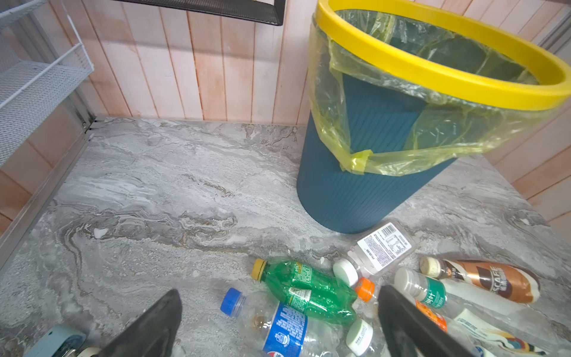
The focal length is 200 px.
which direction does the bin at (427, 86) need to be dragged to reach the green bottle, right or left?
A) left B) right
-> A
Suppose the green bottle doesn't move. Would the bin at (427, 86) have to travel farther from the camera or closer to the camera to reach it?
A) farther B) closer
-> A
Which way does the bin at (427, 86) have to go in the picture to reach the green bottle? Up or down?
A) down B) up
-> A
